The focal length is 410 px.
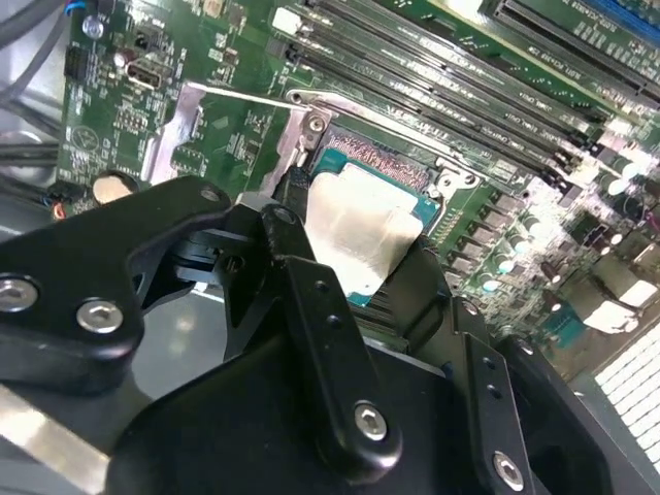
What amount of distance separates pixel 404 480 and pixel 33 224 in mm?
237

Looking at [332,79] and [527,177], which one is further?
[527,177]

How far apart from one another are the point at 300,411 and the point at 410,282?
0.08 meters

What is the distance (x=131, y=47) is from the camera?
17.0 centimetres

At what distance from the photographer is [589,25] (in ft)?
0.55

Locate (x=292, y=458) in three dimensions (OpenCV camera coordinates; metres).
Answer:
(-0.005, 0.031, 0.059)

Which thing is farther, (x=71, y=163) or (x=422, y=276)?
(x=71, y=163)

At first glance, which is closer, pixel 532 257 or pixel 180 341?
pixel 180 341

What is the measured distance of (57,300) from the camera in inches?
2.30

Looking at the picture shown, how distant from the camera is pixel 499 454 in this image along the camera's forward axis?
69mm

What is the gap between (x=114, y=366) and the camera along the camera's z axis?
0.06 metres

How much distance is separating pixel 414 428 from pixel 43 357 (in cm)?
6.0

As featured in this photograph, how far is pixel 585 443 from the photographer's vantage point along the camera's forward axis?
0.09 meters

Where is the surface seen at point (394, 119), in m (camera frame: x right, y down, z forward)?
(0.030, -0.058, 0.187)

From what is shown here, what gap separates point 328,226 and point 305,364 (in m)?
0.08

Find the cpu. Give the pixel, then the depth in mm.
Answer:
(361,221), 141 mm

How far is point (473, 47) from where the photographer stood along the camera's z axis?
0.527 feet

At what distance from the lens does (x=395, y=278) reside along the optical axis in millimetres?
150
